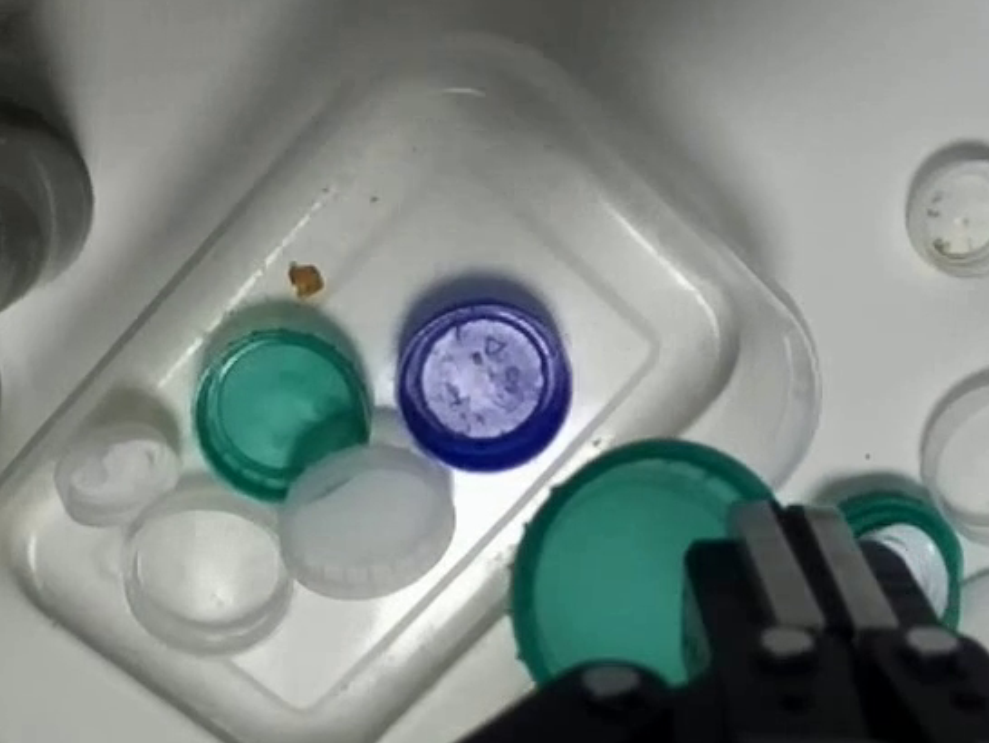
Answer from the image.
- Between the dark blue cap seen at column 488, row 374 and the green cap seen at column 278, row 397, which has the smaller pixel column number, counting from the image's left edge: the dark blue cap seen at column 488, row 374 or the green cap seen at column 278, row 397?
[A] the dark blue cap [B] the green cap
- B
- With col = 1 - int(2 * x / width), which index would the green cap seen at column 278, row 397 get, column 0 or column 1?
[A] column 0 [B] column 1
- B
